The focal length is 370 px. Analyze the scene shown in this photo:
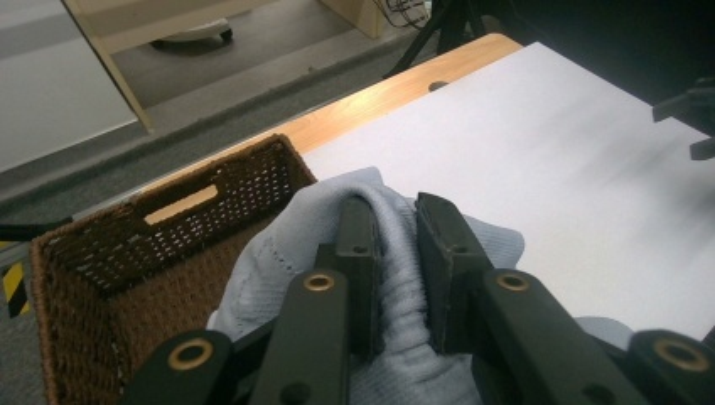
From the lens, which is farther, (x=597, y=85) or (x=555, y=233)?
(x=597, y=85)

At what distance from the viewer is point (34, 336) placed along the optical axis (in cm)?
103.4

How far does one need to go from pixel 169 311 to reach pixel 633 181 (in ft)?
2.13

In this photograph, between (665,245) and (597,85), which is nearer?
(665,245)

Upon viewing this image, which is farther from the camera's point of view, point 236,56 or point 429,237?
point 236,56

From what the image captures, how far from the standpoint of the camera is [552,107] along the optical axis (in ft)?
2.07

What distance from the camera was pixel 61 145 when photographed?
4.378ft

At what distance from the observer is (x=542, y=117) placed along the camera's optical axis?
2.020 feet

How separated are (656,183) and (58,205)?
1.68 metres

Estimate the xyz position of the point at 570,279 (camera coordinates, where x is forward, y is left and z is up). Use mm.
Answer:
(445, -260, -93)

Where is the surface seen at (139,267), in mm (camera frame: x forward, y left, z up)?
(425, 255, -75)

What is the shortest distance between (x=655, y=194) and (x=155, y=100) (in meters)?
1.72

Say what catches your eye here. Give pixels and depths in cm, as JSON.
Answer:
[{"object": "basket", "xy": [102, 279], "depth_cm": 40.4}]

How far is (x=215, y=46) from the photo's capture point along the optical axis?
1.80 meters

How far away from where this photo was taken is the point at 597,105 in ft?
2.08

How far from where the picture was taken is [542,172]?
0.54m

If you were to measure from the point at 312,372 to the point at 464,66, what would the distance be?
0.77 metres

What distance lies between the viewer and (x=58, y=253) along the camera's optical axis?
352 millimetres
